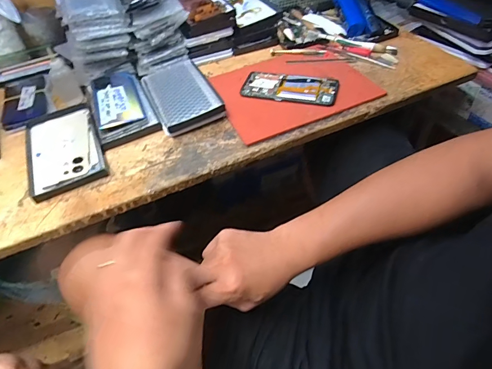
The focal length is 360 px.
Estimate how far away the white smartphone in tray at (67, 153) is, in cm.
57.3
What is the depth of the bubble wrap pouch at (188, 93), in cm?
62.7
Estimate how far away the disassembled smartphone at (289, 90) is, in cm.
63.3
